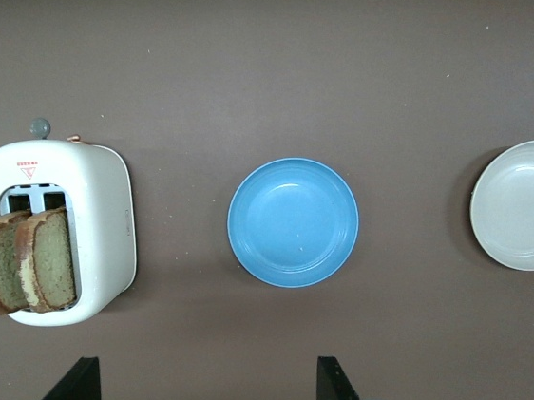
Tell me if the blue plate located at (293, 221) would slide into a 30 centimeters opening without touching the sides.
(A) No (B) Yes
B
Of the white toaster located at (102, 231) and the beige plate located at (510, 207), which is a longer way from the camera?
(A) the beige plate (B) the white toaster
A
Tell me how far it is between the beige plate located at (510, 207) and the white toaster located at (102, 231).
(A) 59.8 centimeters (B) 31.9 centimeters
A
